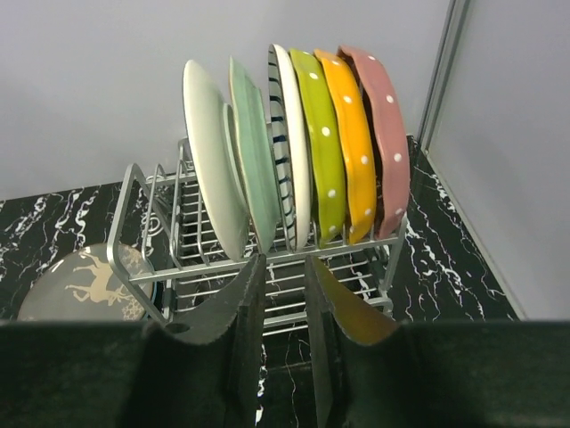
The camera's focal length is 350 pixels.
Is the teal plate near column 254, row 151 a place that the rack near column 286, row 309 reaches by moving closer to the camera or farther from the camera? closer
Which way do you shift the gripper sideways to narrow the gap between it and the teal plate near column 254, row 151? left
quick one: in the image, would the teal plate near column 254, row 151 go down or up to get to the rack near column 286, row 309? down
